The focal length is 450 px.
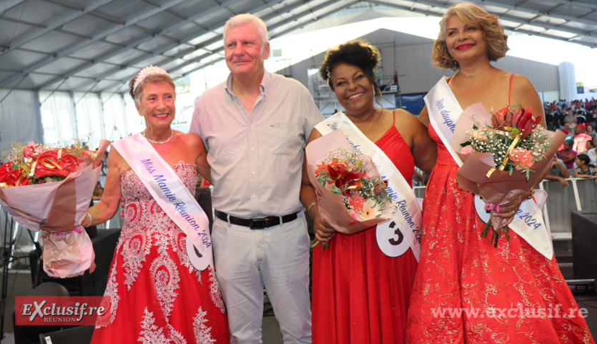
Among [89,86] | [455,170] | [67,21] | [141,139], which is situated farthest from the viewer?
[89,86]

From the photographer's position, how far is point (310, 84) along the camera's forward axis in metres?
17.1

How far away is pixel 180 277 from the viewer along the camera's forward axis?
70.9 inches

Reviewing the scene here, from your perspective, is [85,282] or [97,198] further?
[97,198]

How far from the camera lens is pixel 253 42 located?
184 cm

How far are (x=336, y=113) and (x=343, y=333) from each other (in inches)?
33.8

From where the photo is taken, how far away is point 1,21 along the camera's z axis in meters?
9.05

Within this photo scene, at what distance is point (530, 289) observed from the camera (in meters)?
1.42

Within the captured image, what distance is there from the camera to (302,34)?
1873cm

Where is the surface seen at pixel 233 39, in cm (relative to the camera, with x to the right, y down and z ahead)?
(-26, -54, 183)

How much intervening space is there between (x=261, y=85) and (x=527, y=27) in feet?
56.6

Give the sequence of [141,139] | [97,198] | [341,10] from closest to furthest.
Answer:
[141,139]
[97,198]
[341,10]

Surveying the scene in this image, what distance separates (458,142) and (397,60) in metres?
18.2

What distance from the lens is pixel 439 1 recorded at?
15233 mm

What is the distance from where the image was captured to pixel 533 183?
1419mm

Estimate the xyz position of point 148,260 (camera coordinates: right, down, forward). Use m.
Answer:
(-0.60, 0.35, 1.80)

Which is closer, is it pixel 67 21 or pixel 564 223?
pixel 564 223

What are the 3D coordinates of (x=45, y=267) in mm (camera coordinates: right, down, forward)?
(-985, 372, 1757)

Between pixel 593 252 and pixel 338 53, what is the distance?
9.63ft

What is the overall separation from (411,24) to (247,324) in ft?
60.7

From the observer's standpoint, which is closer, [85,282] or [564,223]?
[85,282]

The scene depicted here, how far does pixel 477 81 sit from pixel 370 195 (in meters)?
0.60

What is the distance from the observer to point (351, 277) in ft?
5.49
